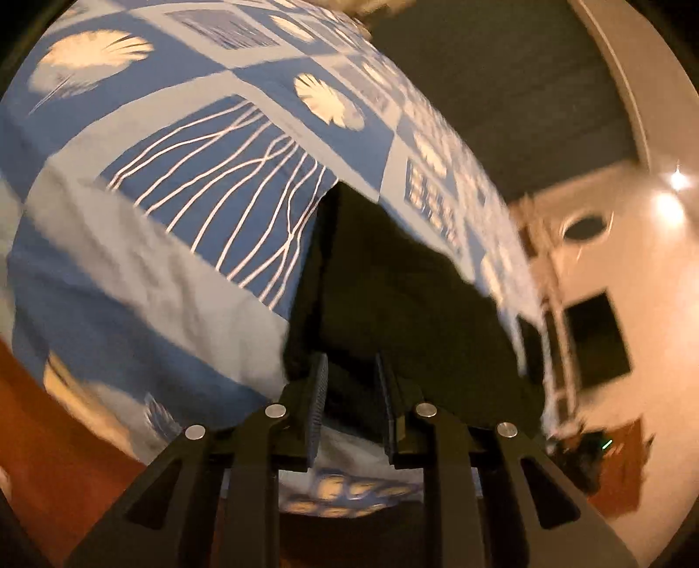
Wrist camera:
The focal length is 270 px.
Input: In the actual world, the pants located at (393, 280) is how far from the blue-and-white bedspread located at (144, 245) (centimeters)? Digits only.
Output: 19.2
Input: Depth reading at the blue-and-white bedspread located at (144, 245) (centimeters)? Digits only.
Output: 11.4
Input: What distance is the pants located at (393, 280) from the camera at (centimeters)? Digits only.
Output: 23.3
